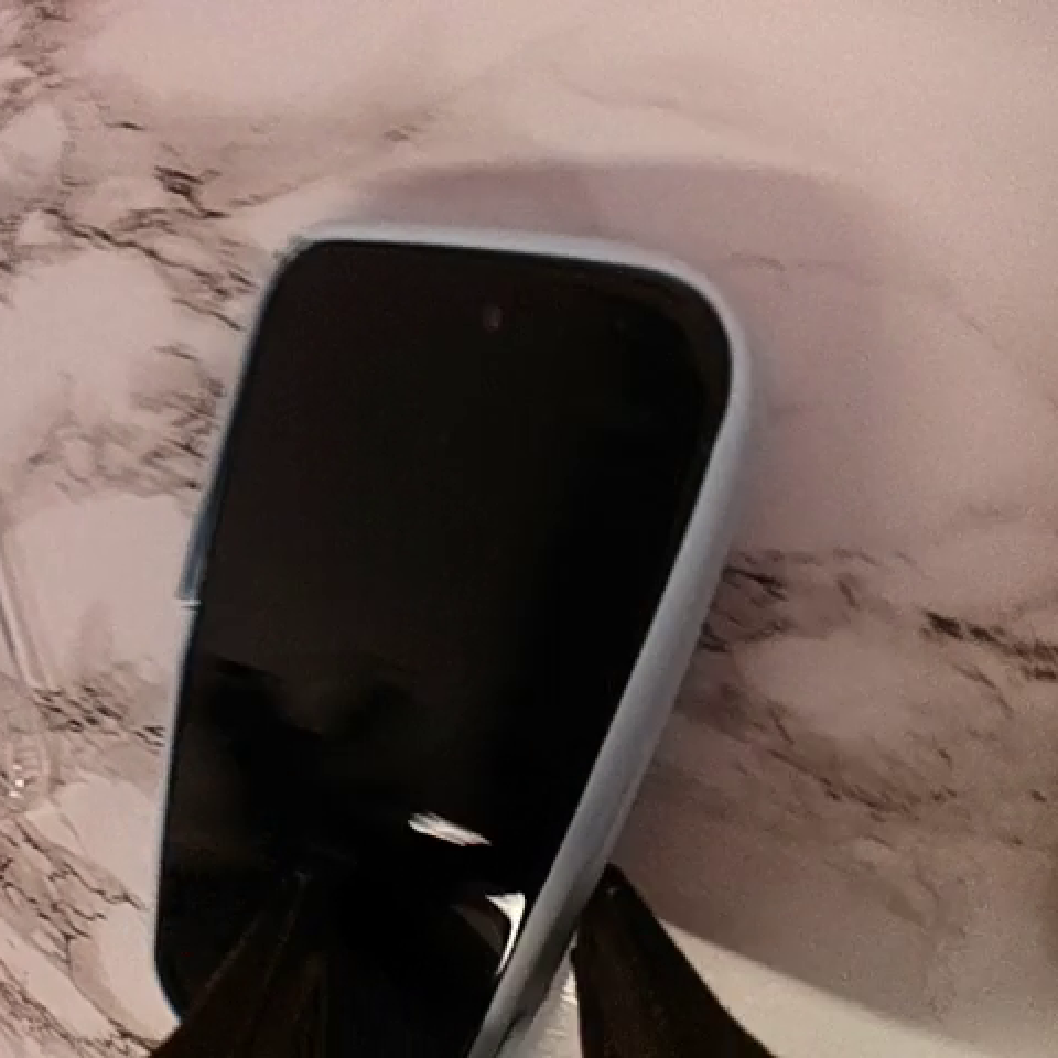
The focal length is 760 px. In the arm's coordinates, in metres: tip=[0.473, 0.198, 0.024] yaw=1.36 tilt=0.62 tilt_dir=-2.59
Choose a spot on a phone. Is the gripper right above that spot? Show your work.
Phone: pixel (459, 538)
Where the gripper would land: (453, 908)
Offset right in the picture ≈ 0.002 m
Offset up in the picture ≈ 0.051 m
Picture right, in the arm's axes = (cos(yaw), sin(yaw)) = (cos(1.36), sin(1.36)) = (0.209, 0.978)
Picture up, in the arm's axes = (-sin(yaw), cos(yaw)) = (-0.978, 0.209)
Move = offset right * picture right + offset up * picture up = 0.002 * (0.209, 0.978) + 0.051 * (-0.978, 0.209) = (-0.049, 0.013) m
New position = tip + move = (0.473, 0.198) + (-0.049, 0.013) = (0.424, 0.211) m
Length of the move = sqrt((-0.049)^2 + 0.013^2) = 0.051 m
Lined up (within 0.02 m)? 0.051 >= 0.02, so no
